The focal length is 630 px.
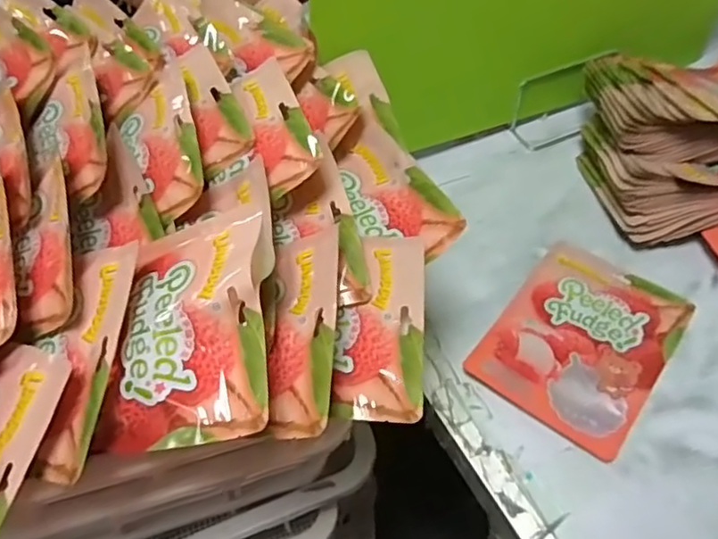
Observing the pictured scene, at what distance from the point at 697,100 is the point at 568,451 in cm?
39.7

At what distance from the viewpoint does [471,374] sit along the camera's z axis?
62.7cm

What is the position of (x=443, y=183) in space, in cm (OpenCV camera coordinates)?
(10.2, -10.4, 77.0)

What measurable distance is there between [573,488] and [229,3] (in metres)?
0.562

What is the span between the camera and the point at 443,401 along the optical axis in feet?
2.025

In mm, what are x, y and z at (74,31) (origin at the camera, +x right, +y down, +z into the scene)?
(-276, -231, 597)

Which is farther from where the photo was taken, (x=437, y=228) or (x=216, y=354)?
(x=437, y=228)

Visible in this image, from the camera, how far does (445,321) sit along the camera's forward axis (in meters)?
0.666

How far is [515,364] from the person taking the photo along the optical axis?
0.635 m

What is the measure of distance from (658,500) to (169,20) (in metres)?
0.646

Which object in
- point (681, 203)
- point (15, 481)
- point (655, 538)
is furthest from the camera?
point (681, 203)

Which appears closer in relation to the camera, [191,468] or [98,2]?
[191,468]

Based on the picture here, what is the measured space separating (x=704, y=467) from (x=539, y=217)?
1.038 ft

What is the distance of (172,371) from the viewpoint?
0.382m

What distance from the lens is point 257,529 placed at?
610 millimetres

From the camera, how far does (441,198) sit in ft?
1.613

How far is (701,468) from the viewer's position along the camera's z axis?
576mm

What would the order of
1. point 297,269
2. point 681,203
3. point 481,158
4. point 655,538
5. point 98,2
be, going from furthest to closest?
point 481,158 > point 681,203 > point 98,2 > point 655,538 > point 297,269

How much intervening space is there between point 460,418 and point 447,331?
0.310 feet

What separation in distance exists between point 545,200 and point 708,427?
0.305 meters

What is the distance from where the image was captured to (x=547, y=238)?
2.468 ft

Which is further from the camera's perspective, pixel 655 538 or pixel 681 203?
pixel 681 203

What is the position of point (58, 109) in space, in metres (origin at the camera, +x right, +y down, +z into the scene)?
(-0.258, -0.137, 0.527)
